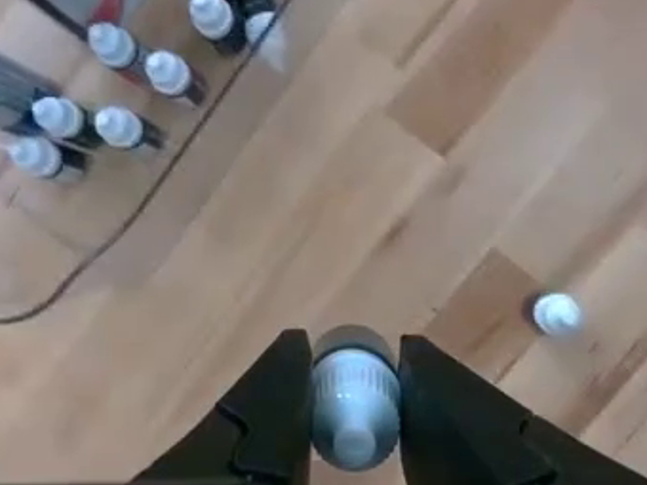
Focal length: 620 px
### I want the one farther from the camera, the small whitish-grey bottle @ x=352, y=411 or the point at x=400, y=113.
The point at x=400, y=113, by depth.

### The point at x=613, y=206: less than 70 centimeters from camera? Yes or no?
yes

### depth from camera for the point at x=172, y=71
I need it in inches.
That's 11.0 inches.

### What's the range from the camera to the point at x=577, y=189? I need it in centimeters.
The camera is 29.5 centimeters from the point at x=577, y=189.

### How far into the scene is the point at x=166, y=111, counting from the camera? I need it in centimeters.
31.8 centimeters or so.

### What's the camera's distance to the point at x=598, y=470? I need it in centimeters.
It's 6.3 centimeters away.

